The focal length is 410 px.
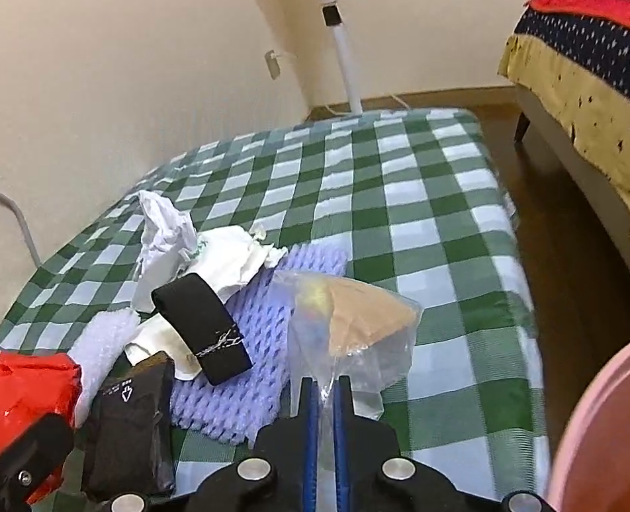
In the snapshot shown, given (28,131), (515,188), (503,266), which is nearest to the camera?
(503,266)

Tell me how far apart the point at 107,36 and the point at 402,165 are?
50.6cm

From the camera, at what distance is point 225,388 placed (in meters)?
0.204

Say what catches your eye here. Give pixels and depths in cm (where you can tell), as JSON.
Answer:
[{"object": "black band", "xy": [202, 329]}, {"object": "black packet", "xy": [130, 428], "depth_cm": 19.2}, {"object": "clear plastic bag", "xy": [351, 329]}]

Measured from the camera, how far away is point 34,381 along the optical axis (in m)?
0.145

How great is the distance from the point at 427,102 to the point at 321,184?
118.2 centimetres

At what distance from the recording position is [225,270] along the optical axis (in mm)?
251

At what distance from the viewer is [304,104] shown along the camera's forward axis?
1431mm

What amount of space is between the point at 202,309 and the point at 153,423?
0.068m

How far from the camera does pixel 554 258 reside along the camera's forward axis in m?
0.728

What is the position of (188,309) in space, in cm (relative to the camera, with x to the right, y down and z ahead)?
(-6.4, 2.6, 19.6)

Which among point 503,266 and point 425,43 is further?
point 425,43

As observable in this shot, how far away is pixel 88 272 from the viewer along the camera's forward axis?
366 mm

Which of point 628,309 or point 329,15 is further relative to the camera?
point 329,15

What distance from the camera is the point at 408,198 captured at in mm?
313

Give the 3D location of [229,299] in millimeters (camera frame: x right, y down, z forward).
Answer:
(-55, 28, 258)

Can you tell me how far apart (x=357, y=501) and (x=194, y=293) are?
0.152m

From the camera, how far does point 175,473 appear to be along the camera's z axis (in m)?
0.176
